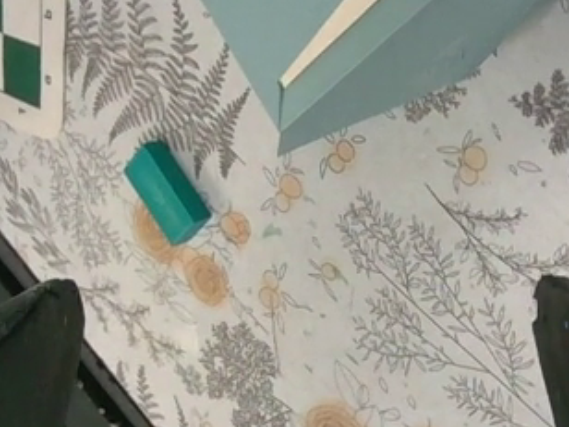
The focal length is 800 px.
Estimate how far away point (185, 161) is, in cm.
41.1
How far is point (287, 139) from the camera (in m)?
0.361
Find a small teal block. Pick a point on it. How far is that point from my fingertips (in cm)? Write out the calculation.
Where the fingertips would meet: pixel (306, 296), depth ≈ 14.9 cm
Small teal block: pixel (157, 180), depth ≈ 40.7 cm
Ahead = object depth - fingertip depth = 40.7 - 14.9 = 25.8 cm
Right of the fingertips ≈ -7.7 cm
Down from the fingertips ≈ -2.7 cm
Total distance = sqrt(ahead^2 + right^2 + down^2) = sqrt(25.8^2 + (-7.7)^2 + (-2.7)^2) = 27.1 cm
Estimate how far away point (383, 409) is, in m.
0.370
